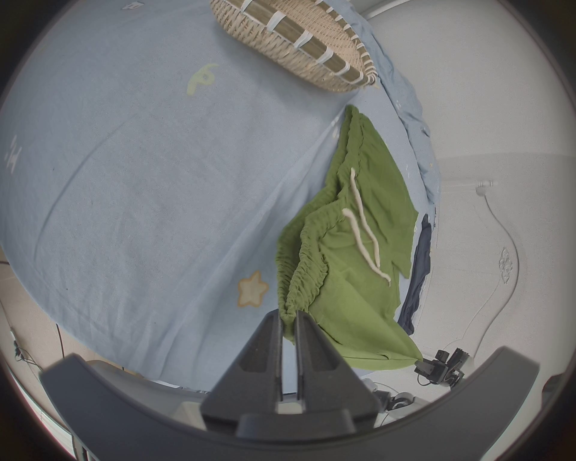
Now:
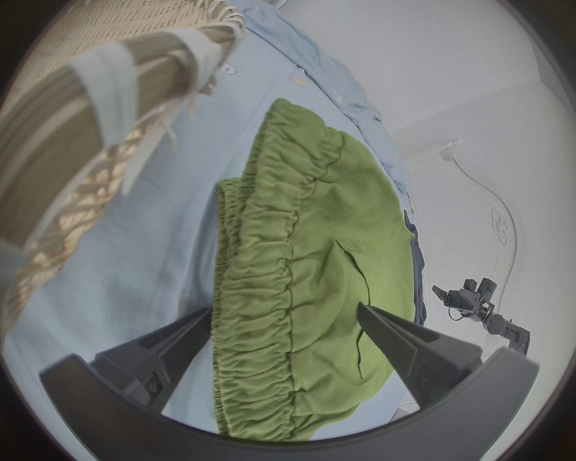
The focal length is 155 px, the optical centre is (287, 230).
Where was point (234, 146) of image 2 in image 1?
[349, 100]
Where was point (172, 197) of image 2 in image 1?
[335, 101]
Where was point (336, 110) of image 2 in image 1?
[394, 112]
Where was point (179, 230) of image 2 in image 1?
[336, 109]
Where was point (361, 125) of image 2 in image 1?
[409, 130]
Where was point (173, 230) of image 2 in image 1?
[334, 108]
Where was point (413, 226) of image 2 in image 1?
[429, 226]
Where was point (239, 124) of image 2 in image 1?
[350, 94]
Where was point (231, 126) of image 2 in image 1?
[348, 93]
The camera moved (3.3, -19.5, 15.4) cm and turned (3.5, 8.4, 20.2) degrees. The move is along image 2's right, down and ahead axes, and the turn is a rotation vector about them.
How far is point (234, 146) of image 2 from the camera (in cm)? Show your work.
Same point in image 1: (349, 100)
Lens distortion: too large to triangulate
Depth ≈ 10.6 cm
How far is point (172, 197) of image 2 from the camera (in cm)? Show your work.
Same point in image 1: (335, 101)
Lens distortion: too large to triangulate
Depth ≈ 7.0 cm
